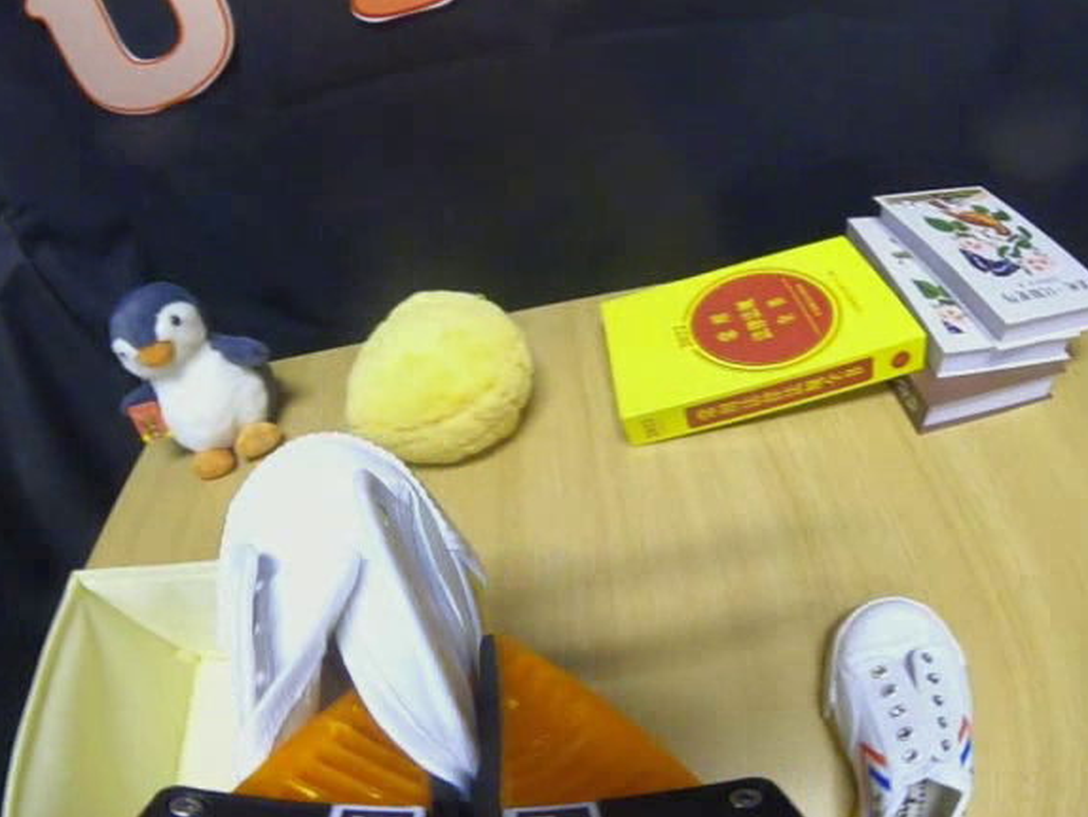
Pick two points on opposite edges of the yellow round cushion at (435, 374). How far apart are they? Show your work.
Actual span ~ 14.8 cm
Edge pixels: (369, 337), (518, 420)
Apparent span = sqrt((518 - 369)**2 + (420 - 337)**2) = 171 px
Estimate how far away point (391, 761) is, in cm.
9.0
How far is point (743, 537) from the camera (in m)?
0.401
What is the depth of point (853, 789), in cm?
23.2
